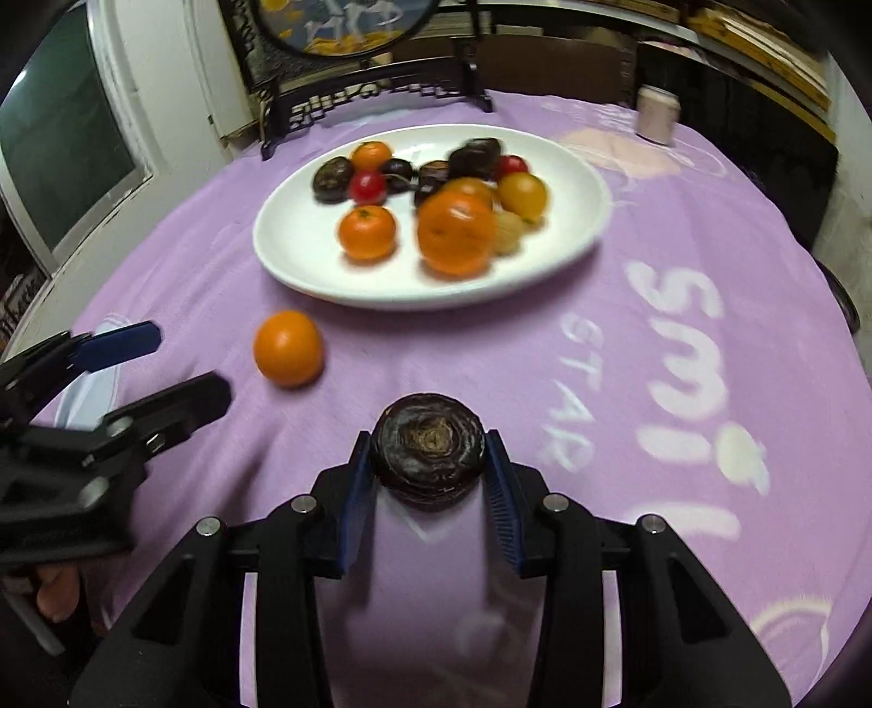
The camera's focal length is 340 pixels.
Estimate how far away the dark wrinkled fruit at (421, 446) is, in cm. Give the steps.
Physical span ≈ 3.8 cm
Edge pixels: (376, 424), (478, 475)
Span in the image = sqrt((478 - 376)^2 + (475 - 424)^2) = 114 px
Depth = focal length * physical span / span in the image = 340 * 3.8 / 114 = 11.3 cm
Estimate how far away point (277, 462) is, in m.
0.137
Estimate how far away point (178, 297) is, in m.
0.218
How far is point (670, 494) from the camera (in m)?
0.107
